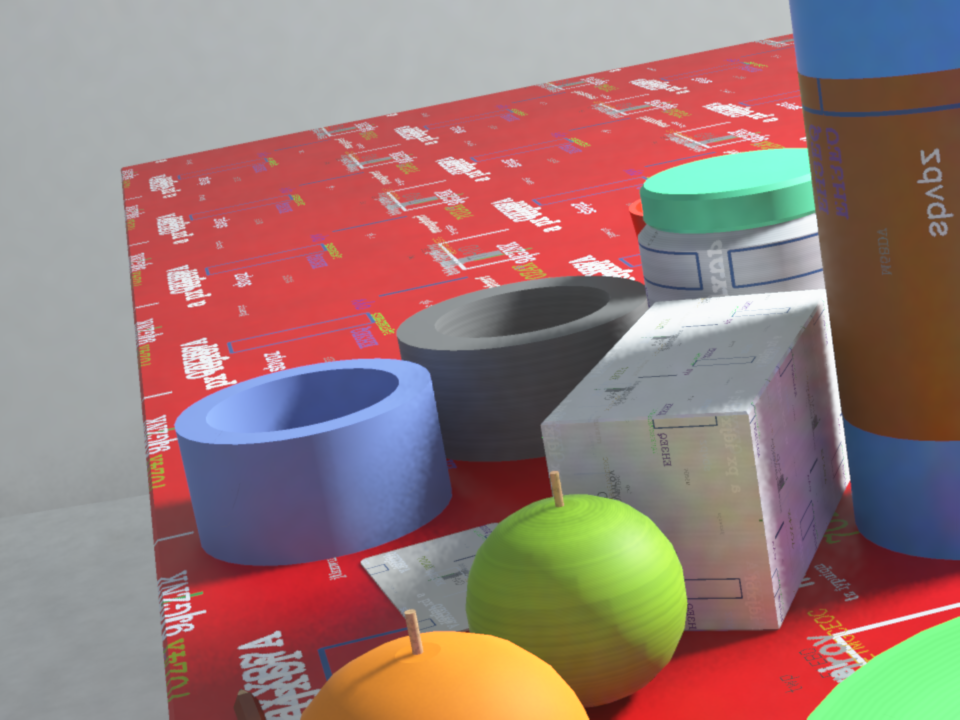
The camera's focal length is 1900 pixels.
Query: Which object, the box at pixel column 717, row 444 or point column 360, row 7, has more distance to the camera?
Result: The more distant is point column 360, row 7.
Query: Which object, point column 920, row 212 or point column 354, row 132, has more distance to the camera?
Result: The more distant is point column 354, row 132.
Query: Which object, point column 845, row 21 or point column 774, row 244, has more distance to the camera?
Result: The more distant is point column 774, row 244.
Query: How far are the box at pixel column 717, row 444 and point column 354, row 132 from each other in centimeters?
Result: Around 125.2 cm.
